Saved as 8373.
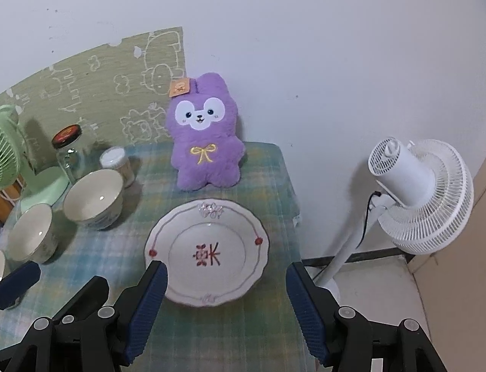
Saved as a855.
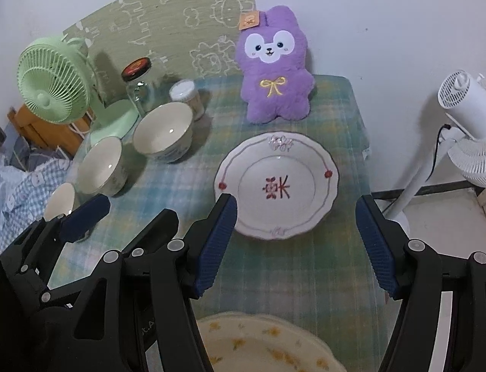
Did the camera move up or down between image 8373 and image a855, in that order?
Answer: down
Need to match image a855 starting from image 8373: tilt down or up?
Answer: down
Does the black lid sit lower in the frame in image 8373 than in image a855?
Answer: yes
